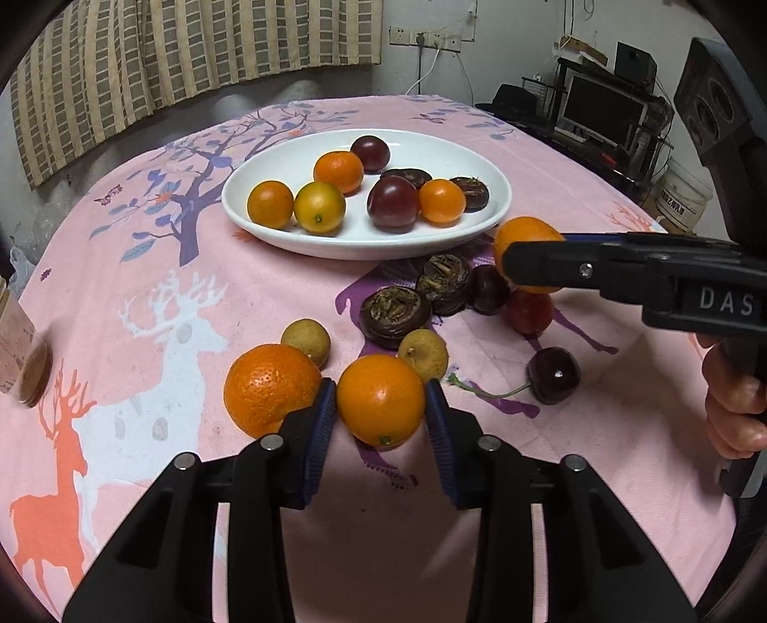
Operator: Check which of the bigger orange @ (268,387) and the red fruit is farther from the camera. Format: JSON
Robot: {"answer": "red fruit"}
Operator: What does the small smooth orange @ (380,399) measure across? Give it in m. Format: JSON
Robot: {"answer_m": 0.036}
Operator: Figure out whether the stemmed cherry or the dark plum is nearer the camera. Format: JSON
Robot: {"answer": "stemmed cherry"}
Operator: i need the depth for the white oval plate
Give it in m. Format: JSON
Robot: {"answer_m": 0.237}
